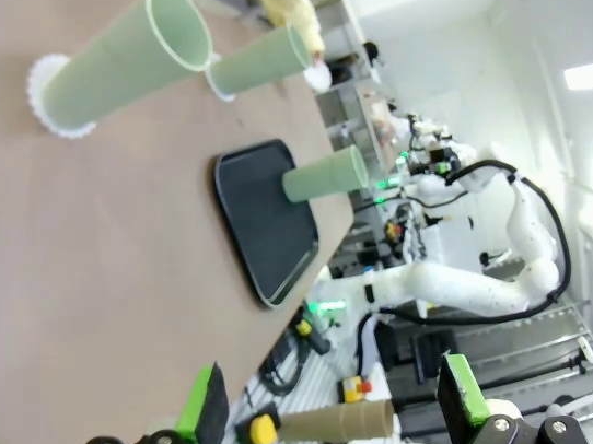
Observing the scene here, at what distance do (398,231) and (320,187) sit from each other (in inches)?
79.74

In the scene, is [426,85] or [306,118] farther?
[426,85]

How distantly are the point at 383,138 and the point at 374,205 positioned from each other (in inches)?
16.82

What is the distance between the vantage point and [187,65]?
296mm

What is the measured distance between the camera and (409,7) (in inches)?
141.15

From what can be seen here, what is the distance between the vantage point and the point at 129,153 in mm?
436

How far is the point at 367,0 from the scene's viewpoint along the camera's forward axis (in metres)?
3.544

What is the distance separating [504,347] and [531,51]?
3345mm

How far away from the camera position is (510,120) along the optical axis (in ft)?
14.874

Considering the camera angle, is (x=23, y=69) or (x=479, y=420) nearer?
(x=479, y=420)

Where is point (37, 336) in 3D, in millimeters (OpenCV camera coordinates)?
(-215, 93, 273)

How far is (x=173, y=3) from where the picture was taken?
31.5 cm

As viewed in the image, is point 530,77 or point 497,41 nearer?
point 530,77

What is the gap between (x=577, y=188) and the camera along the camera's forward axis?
355.0 cm

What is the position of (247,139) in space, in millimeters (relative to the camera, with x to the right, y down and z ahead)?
(-90, -153, 728)

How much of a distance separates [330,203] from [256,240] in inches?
18.87

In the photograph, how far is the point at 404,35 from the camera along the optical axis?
457.3cm

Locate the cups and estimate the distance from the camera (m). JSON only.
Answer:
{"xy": [118, 58], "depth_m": 0.284}
